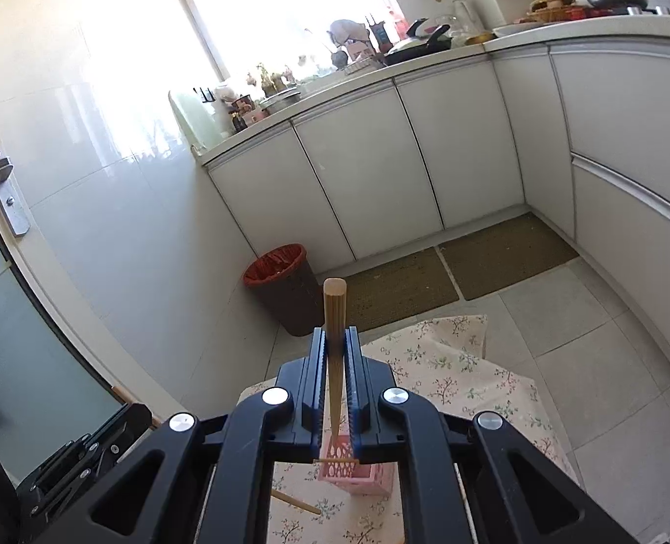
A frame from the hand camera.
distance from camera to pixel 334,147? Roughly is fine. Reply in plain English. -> 105 cm.
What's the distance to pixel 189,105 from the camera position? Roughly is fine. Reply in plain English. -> The camera is 104 cm from pixel 189,105.
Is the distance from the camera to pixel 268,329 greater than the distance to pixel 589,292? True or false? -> true
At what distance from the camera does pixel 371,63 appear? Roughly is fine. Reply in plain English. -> I'd estimate 118 cm.
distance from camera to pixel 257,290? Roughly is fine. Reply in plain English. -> It's 107 cm away.
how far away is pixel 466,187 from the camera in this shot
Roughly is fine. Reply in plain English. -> It's about 110 cm away.
